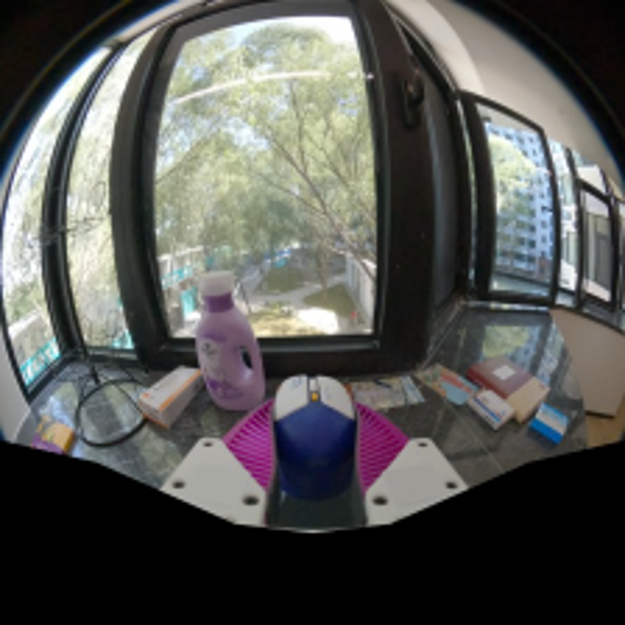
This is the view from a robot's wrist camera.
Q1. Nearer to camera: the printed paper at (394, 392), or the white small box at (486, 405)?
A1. the white small box

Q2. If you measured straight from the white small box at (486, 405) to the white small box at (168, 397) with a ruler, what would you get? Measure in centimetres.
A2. roughly 64.6 cm

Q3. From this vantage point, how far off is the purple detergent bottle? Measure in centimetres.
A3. roughly 39.3 cm

